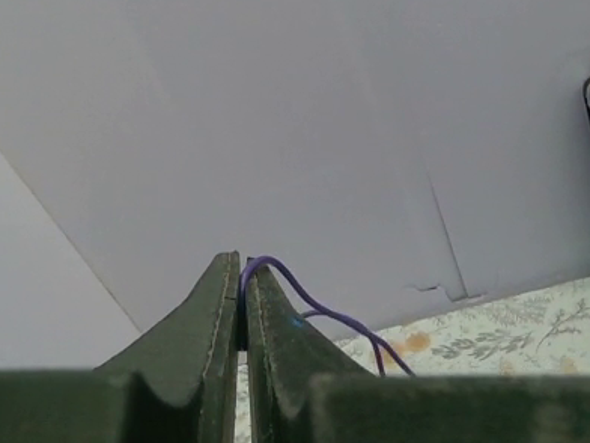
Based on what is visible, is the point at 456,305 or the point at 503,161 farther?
the point at 456,305

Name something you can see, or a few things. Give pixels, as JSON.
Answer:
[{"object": "thin purple wire", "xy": [307, 314]}]

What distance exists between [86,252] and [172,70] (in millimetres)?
259

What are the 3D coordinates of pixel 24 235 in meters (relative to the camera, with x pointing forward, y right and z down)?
(0.602, -0.285, 0.015)

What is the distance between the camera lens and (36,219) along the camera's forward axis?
631 millimetres

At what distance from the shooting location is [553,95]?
0.596 m

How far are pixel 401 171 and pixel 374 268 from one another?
0.438 feet

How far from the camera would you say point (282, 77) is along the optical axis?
579mm

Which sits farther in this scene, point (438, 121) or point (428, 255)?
point (428, 255)

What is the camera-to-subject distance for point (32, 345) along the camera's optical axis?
564 millimetres

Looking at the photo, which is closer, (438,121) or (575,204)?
(438,121)

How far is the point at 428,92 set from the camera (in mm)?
591

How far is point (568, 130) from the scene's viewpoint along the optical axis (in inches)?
24.26

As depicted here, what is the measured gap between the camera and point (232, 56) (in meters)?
0.565

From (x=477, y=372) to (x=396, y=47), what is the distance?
354 mm

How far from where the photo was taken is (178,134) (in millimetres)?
610

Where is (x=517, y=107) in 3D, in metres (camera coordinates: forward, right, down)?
(0.602, 0.221, -0.114)

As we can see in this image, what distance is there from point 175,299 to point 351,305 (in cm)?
22.0
